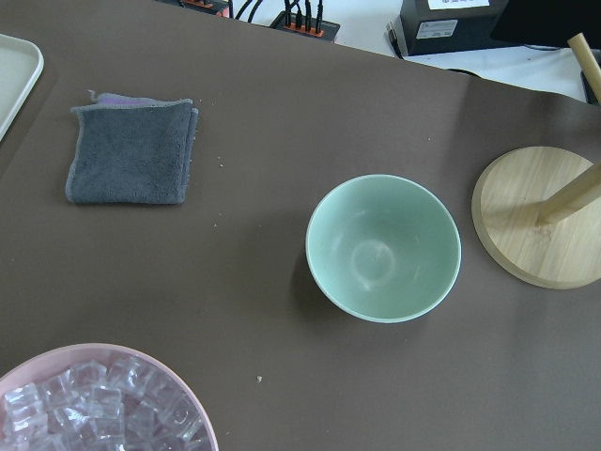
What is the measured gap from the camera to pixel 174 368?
0.404 meters

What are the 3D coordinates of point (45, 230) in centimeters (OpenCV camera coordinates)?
(-26.7, 0.7, 45.2)

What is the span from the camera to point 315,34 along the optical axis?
60.4 centimetres

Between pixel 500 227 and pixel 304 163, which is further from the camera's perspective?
pixel 304 163

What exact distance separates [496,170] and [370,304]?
0.647ft

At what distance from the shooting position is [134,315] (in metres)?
0.421

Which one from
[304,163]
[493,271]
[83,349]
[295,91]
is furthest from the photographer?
[295,91]

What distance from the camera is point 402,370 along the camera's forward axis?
0.399 metres

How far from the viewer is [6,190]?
18.44 inches

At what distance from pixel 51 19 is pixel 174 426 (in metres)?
0.515

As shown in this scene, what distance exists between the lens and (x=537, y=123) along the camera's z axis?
0.479 meters

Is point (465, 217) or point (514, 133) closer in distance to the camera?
point (465, 217)

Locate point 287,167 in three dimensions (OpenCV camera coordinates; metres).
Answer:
(-0.015, -0.061, 0.469)

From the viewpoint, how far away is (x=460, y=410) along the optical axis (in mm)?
386

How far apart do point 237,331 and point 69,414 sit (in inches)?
5.87

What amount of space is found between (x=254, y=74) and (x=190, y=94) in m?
0.078

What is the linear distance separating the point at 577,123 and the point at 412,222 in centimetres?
23.6

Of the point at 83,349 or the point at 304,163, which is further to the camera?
the point at 304,163

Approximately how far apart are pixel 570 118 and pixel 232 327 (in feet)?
1.404

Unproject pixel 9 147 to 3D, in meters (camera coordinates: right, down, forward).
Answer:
(-0.327, -0.086, 0.486)

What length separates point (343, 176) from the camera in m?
0.464

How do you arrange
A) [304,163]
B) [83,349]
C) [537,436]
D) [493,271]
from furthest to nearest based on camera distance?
[304,163]
[493,271]
[537,436]
[83,349]

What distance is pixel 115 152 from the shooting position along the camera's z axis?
0.469 metres
